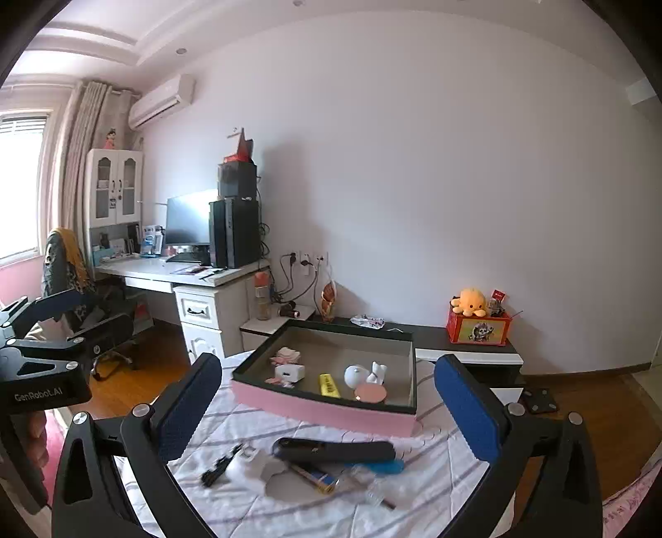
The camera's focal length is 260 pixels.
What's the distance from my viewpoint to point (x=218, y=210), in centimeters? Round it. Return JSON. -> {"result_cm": 122}
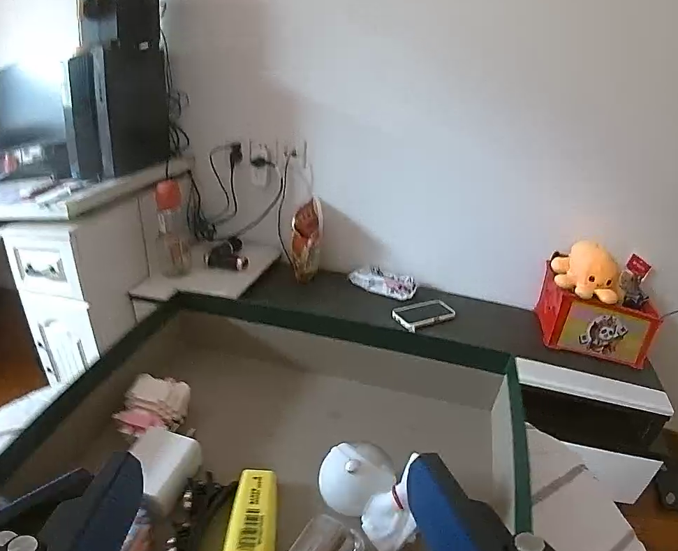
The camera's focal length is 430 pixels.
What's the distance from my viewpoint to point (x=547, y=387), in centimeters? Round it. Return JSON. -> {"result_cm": 86}
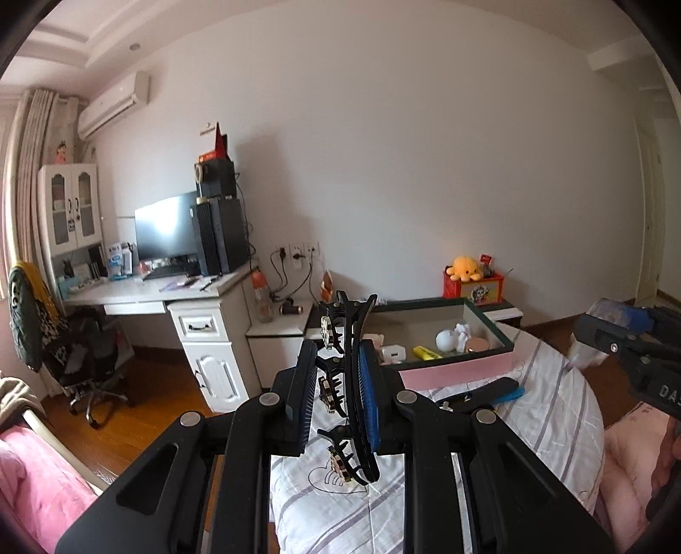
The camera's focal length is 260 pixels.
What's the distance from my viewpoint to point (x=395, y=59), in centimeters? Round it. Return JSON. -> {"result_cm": 114}
